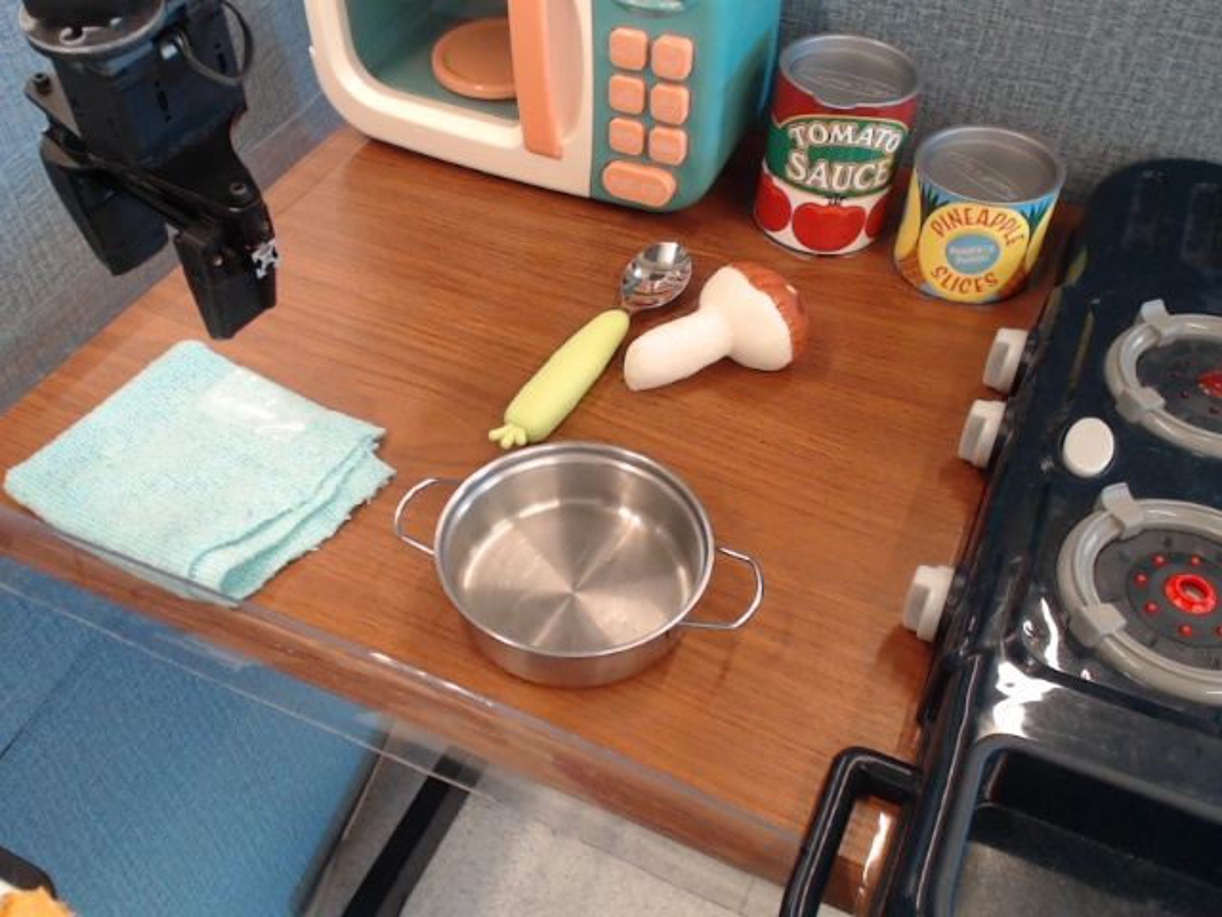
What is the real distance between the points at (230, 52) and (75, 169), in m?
0.070
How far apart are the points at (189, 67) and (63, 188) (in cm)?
7.4
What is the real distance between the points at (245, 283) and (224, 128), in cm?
5.2
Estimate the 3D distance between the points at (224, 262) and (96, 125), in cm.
5.5
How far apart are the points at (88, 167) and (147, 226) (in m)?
0.037
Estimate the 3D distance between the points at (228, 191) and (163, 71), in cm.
3.9
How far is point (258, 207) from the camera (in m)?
0.374
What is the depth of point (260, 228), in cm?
37.9
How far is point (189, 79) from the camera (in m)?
0.359
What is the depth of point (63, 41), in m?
0.324
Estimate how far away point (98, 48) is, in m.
0.324
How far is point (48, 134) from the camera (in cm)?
39.9
